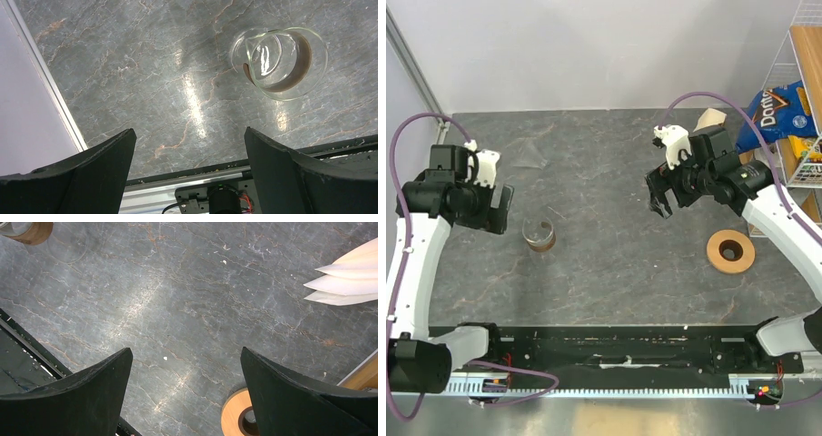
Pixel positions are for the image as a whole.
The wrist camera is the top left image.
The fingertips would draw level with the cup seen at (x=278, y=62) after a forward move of 0.175 metres.
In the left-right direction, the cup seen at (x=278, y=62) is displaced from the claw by 0.144 metres right.
